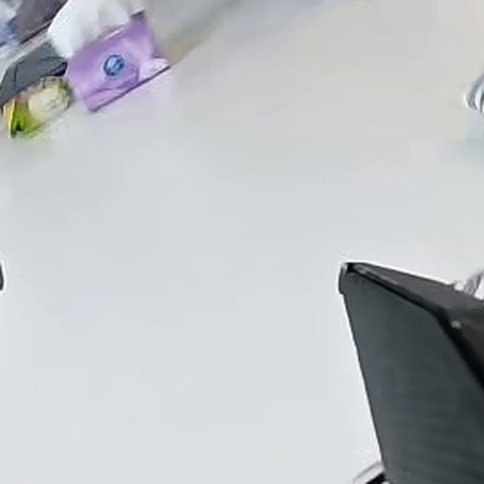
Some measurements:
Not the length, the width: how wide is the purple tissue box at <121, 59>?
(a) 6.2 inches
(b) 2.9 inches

b

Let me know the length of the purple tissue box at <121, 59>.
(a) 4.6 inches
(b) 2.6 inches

a

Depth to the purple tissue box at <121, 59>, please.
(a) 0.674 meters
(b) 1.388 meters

a

